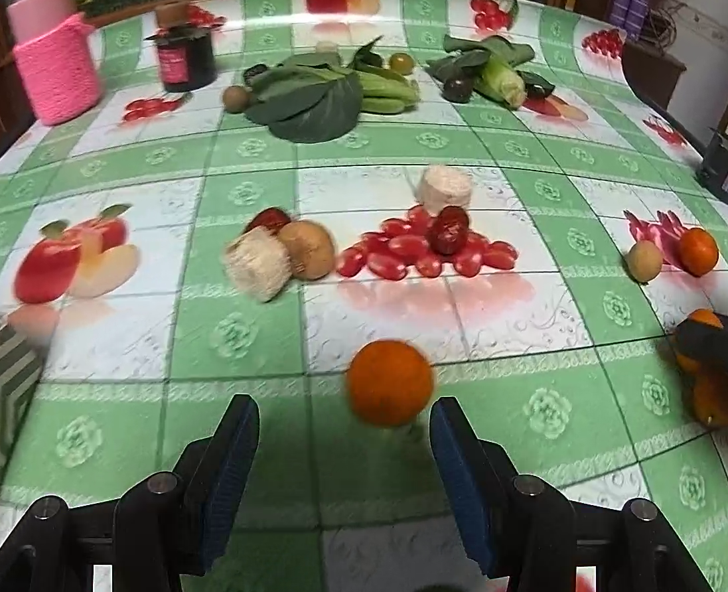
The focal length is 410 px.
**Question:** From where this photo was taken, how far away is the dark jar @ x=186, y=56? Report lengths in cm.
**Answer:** It's roughly 30.3 cm from the lens.

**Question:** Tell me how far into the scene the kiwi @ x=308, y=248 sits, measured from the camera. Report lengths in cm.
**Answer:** I'd say 17.3 cm.

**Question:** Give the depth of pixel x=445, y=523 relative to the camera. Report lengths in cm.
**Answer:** Pixel x=445, y=523 sits about 12.4 cm away.

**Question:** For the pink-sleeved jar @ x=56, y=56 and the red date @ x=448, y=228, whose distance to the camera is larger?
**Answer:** The pink-sleeved jar is the more distant one.

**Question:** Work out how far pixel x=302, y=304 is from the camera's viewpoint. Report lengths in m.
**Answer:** About 0.179 m from the camera.

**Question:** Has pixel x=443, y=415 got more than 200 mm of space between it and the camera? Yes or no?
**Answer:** no

